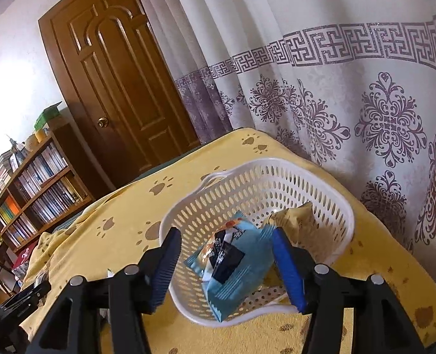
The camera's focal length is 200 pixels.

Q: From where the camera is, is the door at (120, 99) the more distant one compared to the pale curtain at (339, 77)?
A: yes
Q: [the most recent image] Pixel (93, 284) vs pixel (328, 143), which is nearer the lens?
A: pixel (93, 284)
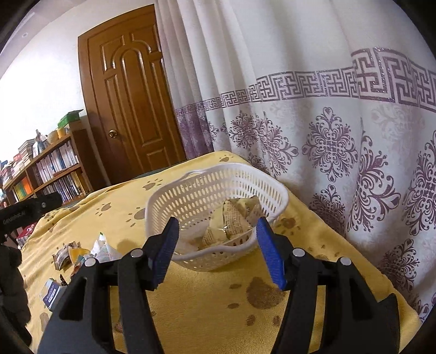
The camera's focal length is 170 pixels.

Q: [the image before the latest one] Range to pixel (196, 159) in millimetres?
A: 481 mm
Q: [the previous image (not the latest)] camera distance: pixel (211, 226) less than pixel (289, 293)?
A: no
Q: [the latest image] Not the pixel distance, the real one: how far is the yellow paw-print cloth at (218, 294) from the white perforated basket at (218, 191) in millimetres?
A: 173 mm
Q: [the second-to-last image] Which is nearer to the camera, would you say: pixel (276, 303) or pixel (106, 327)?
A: pixel (276, 303)
